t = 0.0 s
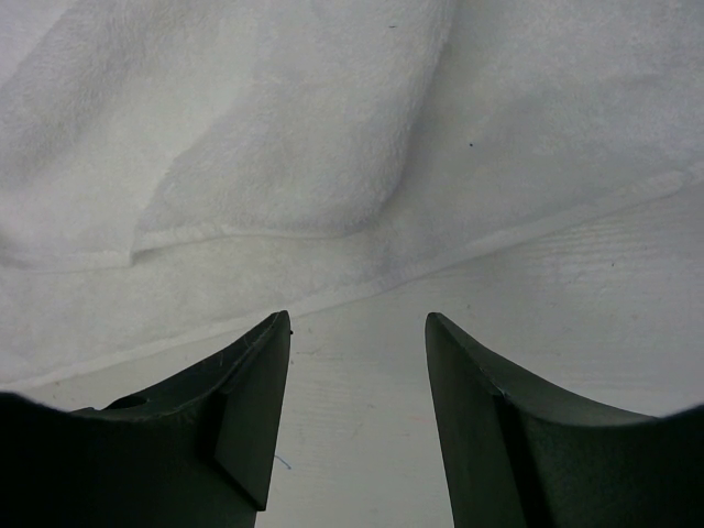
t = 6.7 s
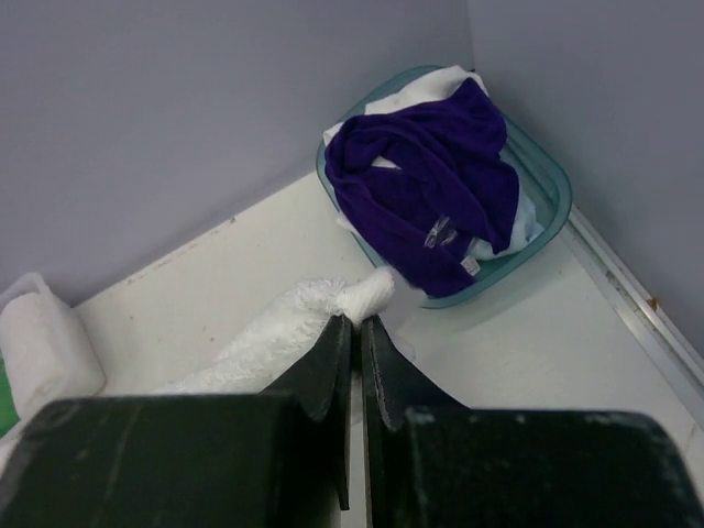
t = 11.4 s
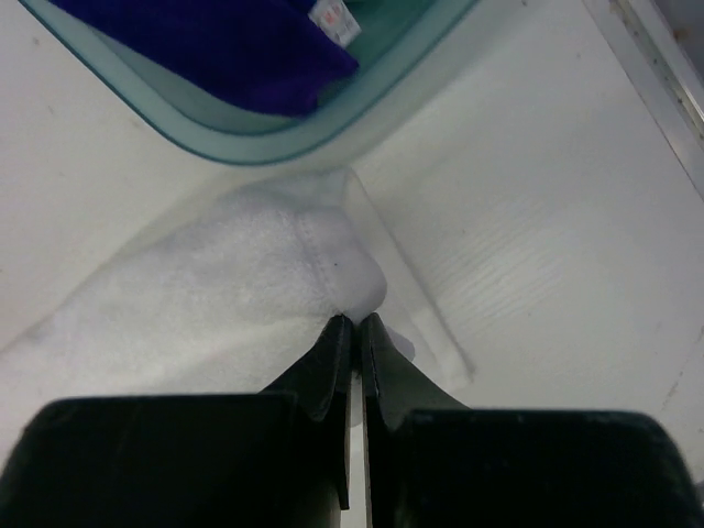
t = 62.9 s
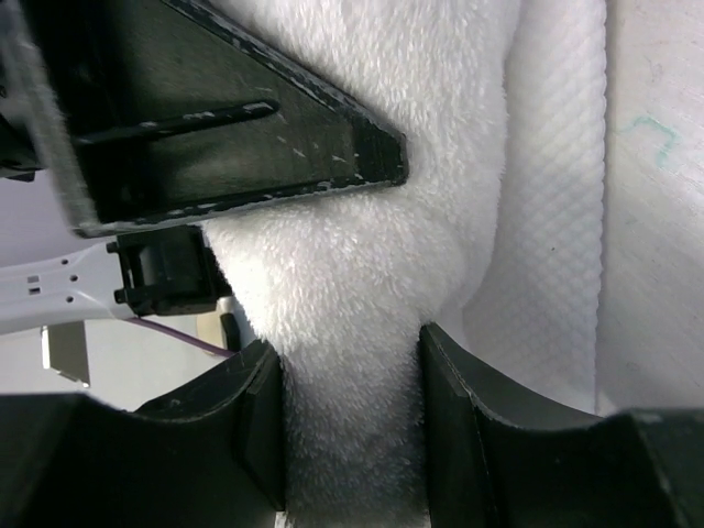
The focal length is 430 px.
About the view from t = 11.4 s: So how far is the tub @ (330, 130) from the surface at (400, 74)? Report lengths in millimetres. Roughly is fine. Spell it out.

Thirty-nine millimetres.

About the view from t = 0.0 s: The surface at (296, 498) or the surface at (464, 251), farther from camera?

The surface at (296, 498).

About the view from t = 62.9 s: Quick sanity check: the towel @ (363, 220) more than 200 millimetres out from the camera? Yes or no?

No.

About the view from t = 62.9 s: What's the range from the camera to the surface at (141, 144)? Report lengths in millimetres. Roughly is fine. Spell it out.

One hundred ten millimetres.

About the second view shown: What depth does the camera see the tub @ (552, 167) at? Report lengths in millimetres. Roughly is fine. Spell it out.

Five hundred twelve millimetres.

